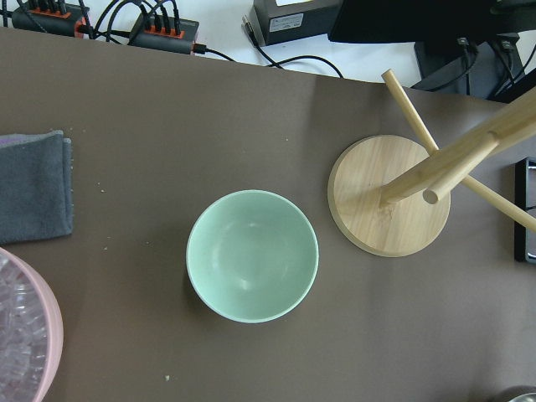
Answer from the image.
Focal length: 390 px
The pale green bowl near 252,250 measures 133 millimeters across.
